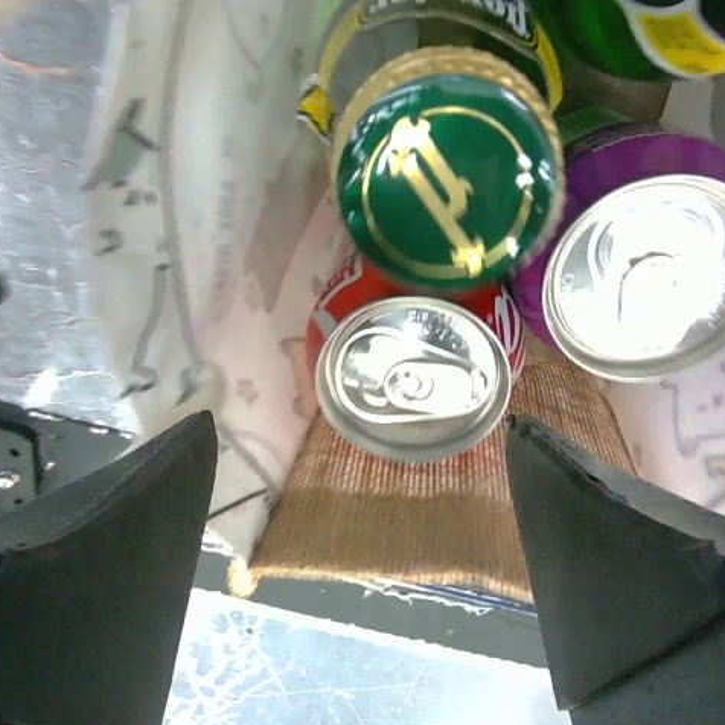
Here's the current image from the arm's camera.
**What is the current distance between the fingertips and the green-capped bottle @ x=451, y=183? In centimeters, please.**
9.2

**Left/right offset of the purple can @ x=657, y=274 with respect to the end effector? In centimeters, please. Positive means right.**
+7.3

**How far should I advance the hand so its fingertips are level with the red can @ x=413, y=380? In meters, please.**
0.020

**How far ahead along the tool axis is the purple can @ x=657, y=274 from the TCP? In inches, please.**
1.1

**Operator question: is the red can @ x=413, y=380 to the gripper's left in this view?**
no

